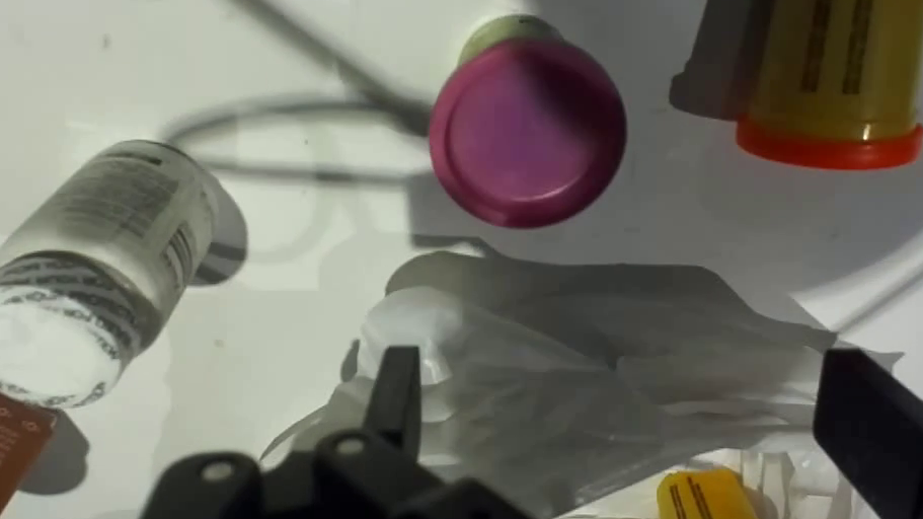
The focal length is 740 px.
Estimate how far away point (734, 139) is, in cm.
24.9
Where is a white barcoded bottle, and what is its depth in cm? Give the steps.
Pixel: (66, 313)
Endpoints: (27, 219), (161, 329)
Size in the image = √((161 − 27)² + (329 − 219)²) = 173 px
Physical size ≈ 4.5 cm
Distance = focal length × physical size / size in the image = 740 × 4.5 / 173 = 19.2 cm
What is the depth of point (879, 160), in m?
0.202
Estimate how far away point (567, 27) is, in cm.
22.8
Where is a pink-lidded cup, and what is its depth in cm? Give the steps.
Pixel: (530, 116)
Endpoints: (483, 219), (572, 46)
Size in the image = √((572 − 483)² + (219 − 46)²) = 195 px
Physical size ≈ 5.1 cm
Distance = focal length × physical size / size in the image = 740 × 5.1 / 195 = 19.4 cm
